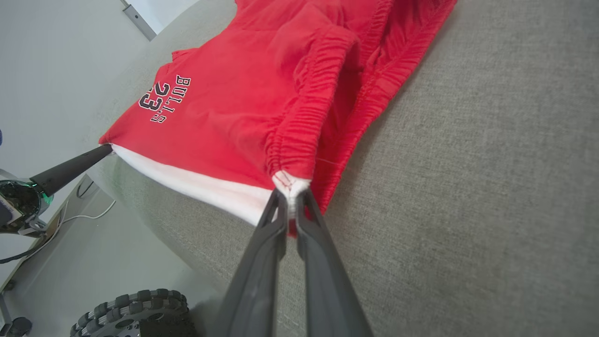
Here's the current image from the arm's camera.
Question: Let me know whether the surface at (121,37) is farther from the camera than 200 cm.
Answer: no

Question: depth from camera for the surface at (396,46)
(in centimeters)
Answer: 16.2 cm

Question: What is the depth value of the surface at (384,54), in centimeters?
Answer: 16.3 cm

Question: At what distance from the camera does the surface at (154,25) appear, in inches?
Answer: 38.3 in

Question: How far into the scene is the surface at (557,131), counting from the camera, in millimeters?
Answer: 105 mm

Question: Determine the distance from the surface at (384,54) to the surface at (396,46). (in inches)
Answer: 0.4 in

